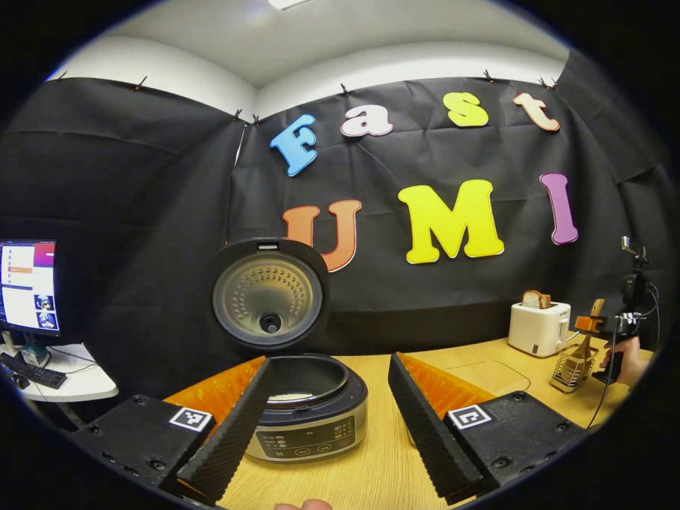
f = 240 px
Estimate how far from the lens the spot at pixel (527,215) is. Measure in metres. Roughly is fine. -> 0.58 metres
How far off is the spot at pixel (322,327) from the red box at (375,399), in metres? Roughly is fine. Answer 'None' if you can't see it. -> None
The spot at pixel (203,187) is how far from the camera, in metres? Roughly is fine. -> 0.89 metres
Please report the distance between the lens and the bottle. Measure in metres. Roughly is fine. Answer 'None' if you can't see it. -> None
